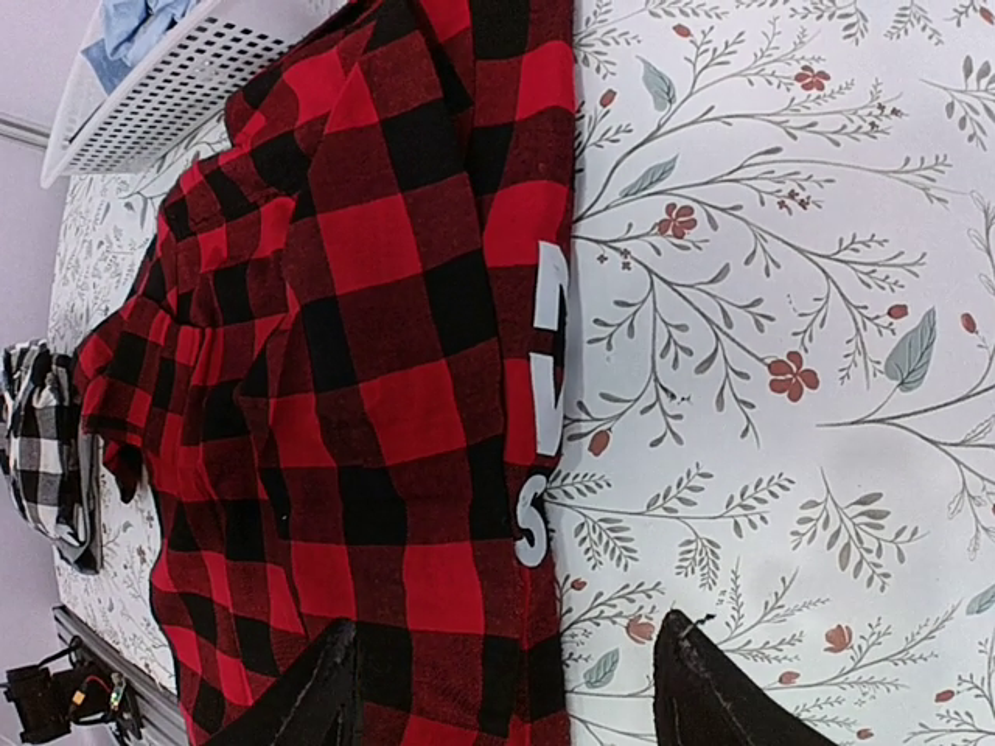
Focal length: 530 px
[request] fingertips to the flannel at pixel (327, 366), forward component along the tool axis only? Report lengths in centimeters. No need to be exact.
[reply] Close to 14 cm.
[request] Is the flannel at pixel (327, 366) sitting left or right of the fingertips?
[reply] Should be left.
